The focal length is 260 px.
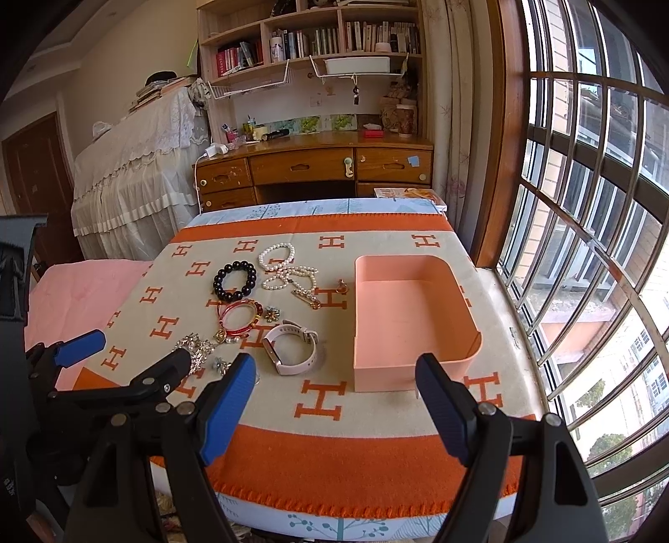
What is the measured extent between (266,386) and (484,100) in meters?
1.05

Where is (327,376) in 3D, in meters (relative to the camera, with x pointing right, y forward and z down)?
(-0.009, 0.263, 0.096)

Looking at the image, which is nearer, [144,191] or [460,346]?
[460,346]

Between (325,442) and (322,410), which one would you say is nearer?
(325,442)

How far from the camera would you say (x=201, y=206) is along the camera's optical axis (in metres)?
1.21

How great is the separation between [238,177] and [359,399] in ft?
3.89

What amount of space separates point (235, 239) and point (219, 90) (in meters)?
1.22

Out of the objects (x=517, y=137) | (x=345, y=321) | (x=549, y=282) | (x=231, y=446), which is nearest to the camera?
(x=231, y=446)

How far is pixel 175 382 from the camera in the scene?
115mm

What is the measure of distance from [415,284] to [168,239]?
147.6 centimetres

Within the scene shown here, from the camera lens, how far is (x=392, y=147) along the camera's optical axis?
93.1 cm

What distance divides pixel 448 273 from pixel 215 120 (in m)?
1.52

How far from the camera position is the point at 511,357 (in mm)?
249

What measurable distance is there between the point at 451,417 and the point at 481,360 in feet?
0.74

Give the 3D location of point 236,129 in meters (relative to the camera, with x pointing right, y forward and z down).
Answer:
(-0.632, 1.310, -1.004)

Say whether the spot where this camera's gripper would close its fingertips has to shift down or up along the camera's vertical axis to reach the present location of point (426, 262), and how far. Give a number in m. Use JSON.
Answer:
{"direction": "up", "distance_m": 0.072}

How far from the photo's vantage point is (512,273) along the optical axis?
2.530 feet

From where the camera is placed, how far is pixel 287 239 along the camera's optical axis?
0.48 meters

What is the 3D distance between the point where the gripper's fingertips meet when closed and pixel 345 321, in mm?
192

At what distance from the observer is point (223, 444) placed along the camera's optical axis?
72 millimetres

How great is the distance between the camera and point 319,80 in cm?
114.7

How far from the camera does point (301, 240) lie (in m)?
0.48

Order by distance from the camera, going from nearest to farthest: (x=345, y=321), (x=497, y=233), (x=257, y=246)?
(x=345, y=321), (x=257, y=246), (x=497, y=233)

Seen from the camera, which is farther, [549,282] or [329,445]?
[549,282]

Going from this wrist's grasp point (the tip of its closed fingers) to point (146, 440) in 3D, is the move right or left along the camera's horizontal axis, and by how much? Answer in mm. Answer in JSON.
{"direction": "left", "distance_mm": 65}

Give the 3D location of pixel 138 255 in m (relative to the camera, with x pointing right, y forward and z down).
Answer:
(-1.313, 1.326, -0.219)

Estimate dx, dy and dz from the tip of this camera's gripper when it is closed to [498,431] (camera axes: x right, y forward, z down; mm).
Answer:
(50, -70, 9)
